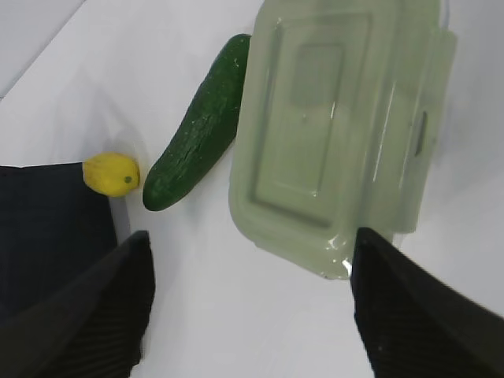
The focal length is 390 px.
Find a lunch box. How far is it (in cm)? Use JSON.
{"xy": [338, 127], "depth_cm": 17.6}
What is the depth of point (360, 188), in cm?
16.9
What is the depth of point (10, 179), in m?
0.408
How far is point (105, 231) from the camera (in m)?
0.431
